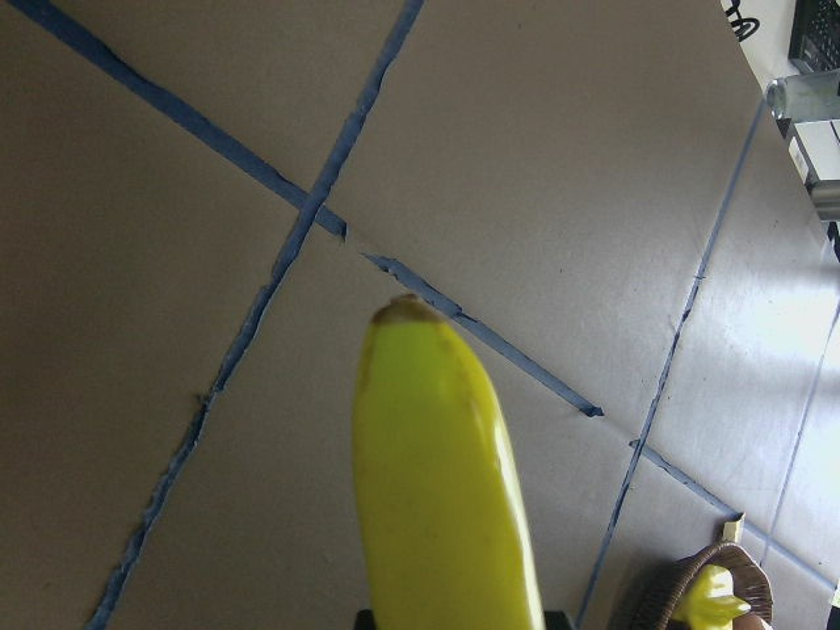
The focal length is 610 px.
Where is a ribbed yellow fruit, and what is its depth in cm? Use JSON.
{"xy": [439, 498], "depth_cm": 13.5}
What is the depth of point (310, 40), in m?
0.304
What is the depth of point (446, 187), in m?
0.373
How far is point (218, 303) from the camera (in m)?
0.289
